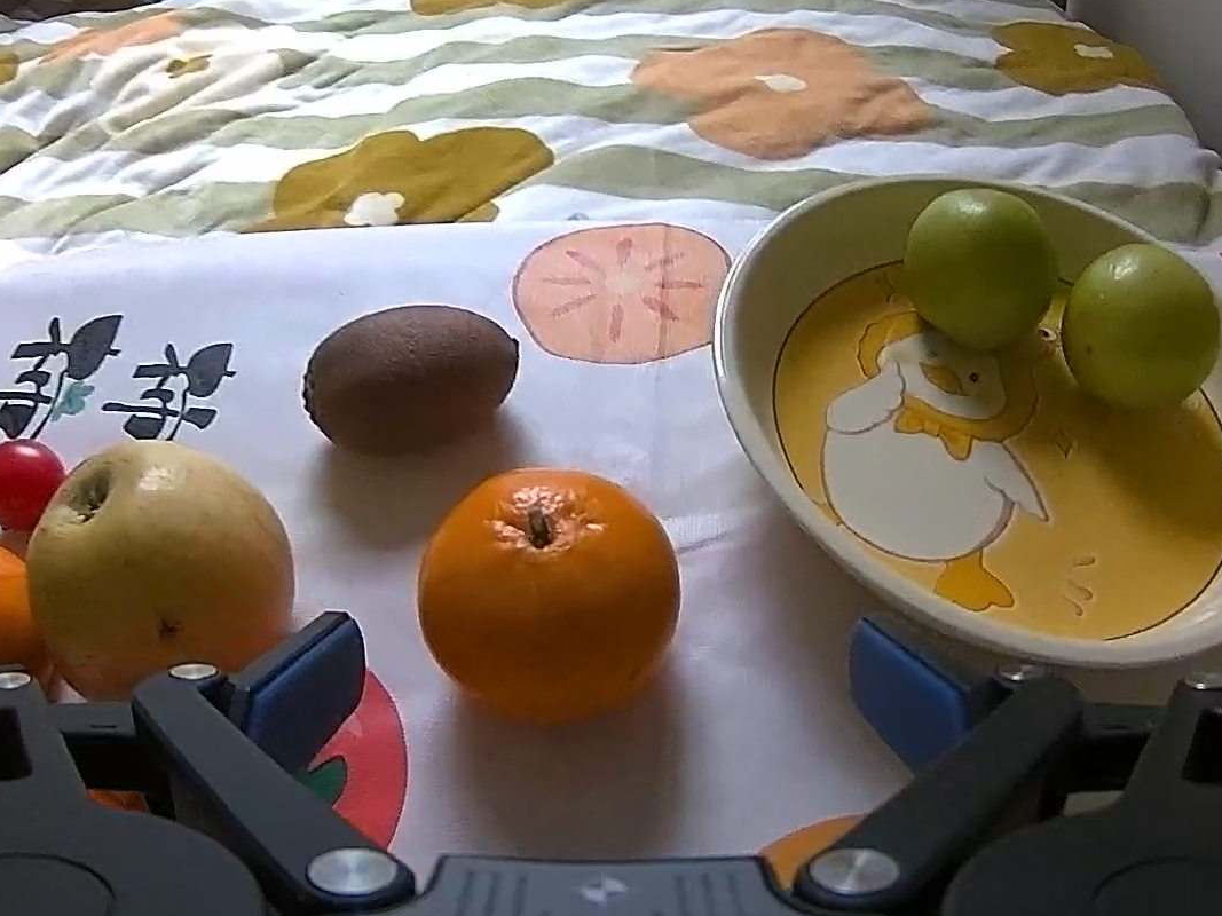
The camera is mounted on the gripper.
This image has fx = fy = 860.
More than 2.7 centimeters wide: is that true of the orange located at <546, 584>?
yes

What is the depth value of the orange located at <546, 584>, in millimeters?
roughly 180 millimeters

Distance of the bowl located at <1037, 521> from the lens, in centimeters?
roughly 22.7 centimeters

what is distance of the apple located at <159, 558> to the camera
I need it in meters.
roughly 0.176 meters

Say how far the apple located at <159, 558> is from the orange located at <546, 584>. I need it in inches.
roughly 3.5 inches

